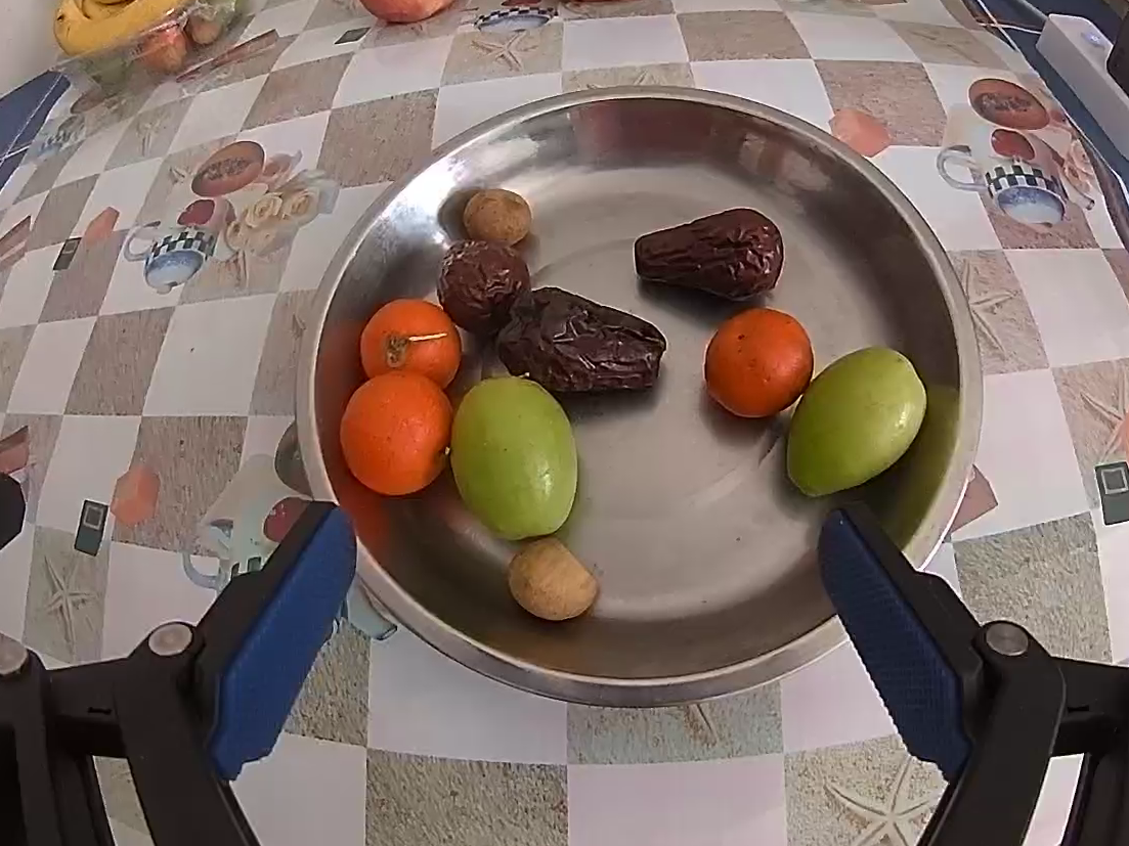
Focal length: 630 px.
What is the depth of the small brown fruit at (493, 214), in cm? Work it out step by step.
True span ~ 2.7 cm
Opposite edges: (465, 210), (530, 221)
Span in the image = sqrt((530 - 465)**2 + (221 - 210)**2) = 66 px
Depth = focal length * true span / span in the image = 630 * 2.7 / 66 = 25.8 cm
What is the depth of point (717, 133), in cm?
25.5
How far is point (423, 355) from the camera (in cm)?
20.9
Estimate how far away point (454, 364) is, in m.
0.218
